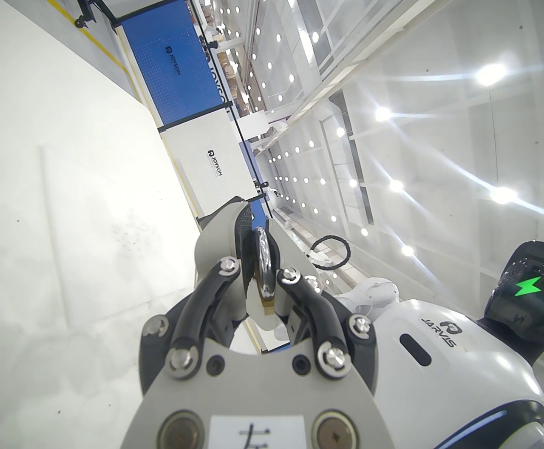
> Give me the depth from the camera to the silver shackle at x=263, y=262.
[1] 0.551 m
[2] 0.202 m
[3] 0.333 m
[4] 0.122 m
4
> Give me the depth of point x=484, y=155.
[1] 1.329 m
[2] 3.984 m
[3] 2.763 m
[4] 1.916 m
3
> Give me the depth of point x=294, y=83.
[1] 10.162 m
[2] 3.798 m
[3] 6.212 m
3
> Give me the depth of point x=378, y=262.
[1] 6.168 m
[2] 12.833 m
1
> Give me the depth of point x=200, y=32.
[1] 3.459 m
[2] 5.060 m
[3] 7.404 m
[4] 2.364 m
4
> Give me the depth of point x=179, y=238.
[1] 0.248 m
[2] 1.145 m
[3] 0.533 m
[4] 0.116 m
3
